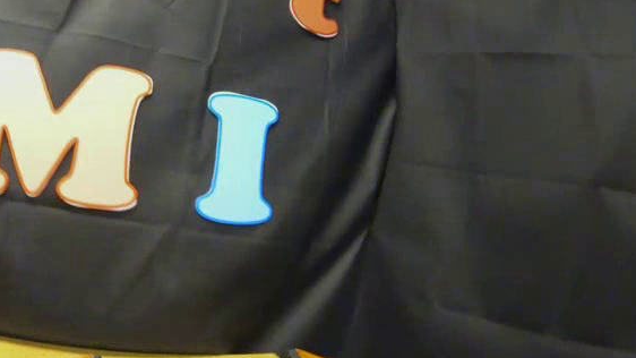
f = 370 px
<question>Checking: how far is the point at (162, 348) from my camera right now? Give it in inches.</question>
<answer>23.2</answer>
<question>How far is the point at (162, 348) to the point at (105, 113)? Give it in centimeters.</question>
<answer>51.5</answer>
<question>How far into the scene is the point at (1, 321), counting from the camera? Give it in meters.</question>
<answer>0.375</answer>
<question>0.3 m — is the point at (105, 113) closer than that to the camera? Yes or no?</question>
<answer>no</answer>
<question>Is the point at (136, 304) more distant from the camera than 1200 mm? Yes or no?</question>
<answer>no</answer>
